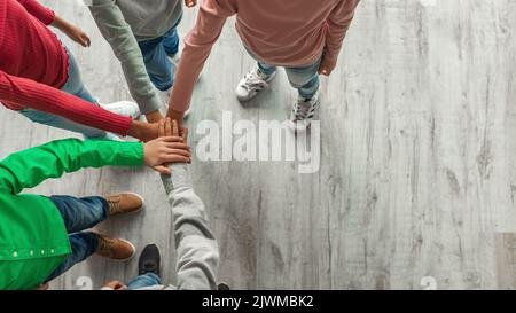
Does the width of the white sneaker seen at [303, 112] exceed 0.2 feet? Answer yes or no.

yes

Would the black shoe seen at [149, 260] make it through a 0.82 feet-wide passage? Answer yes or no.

yes

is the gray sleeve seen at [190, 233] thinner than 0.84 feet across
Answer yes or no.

yes

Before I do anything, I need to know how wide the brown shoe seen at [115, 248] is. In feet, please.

Maybe 0.3 feet.

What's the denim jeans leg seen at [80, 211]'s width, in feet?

0.5 feet, roughly.

